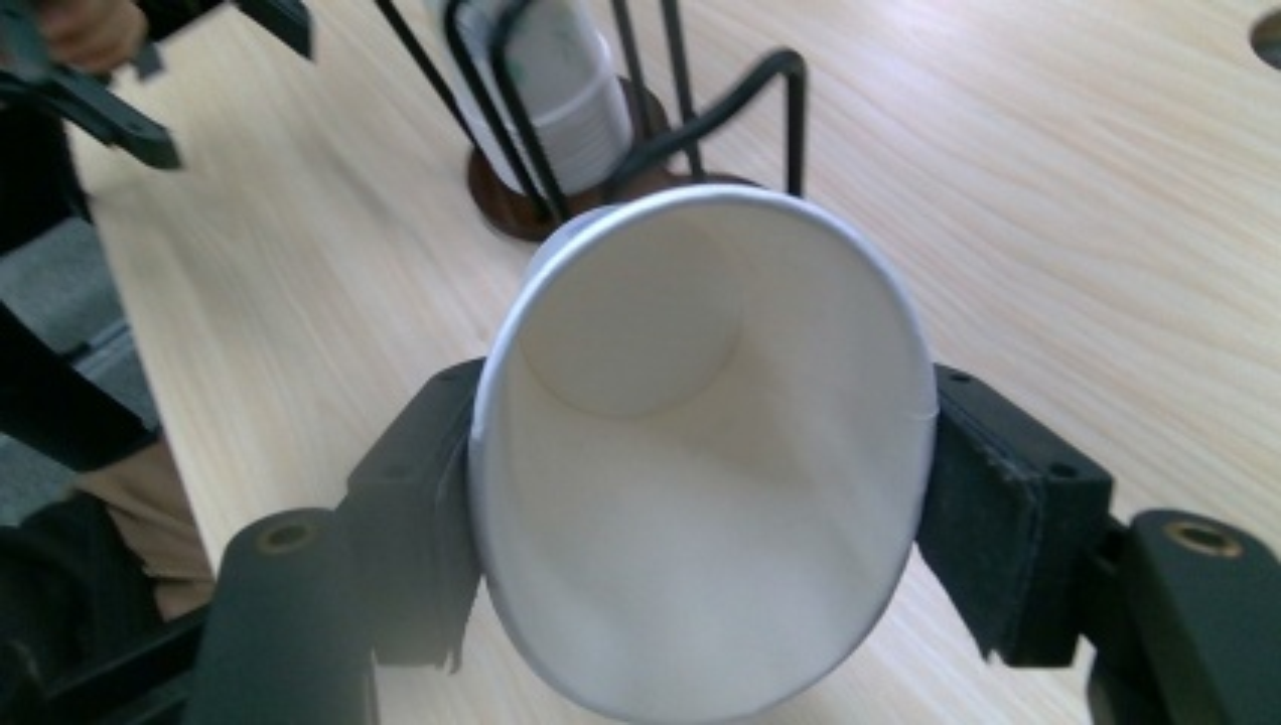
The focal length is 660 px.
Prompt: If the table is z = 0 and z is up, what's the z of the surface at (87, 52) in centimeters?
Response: about 10.1 cm

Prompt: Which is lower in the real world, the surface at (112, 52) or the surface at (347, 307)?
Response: the surface at (347, 307)

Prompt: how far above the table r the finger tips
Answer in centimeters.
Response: about 13.8 cm

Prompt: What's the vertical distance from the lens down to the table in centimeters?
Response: about 24.1 cm

